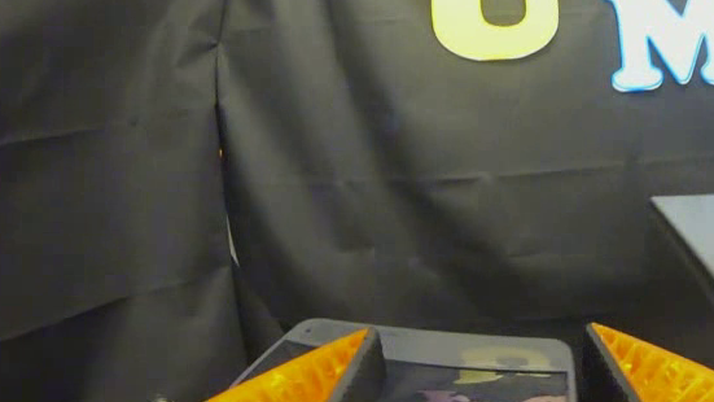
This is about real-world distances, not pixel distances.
How far is the spot at (x=373, y=231) away from the spot at (x=219, y=180)? Roughly is fine. Answer in a sentence. My estimate is 35 cm.
The spot at (x=277, y=320) vs the spot at (x=461, y=144): is the first one nearer the camera? Nope
How far is the spot at (x=277, y=320) from the spot at (x=708, y=27)? Roughly is fine. Tell me briefly. About 125 cm apart.
Report the point-to-point distance between the spot at (x=461, y=144) and the spot at (x=482, y=131). Roughly is fine. Answer in a sentence. I get 5 cm.
In this picture, how far from the camera is the spot at (x=708, y=27)? Roughly is fine. Tell me briefly. Depth: 60 cm.
From the camera, how far is the spot at (x=482, y=131)? Roughly is fine. Tell me briefly. 83 cm, roughly.
How far away does the spot at (x=373, y=231) sit from the point where this was shot? Roughly is fine. Tell me briefly. Approximately 90 cm.
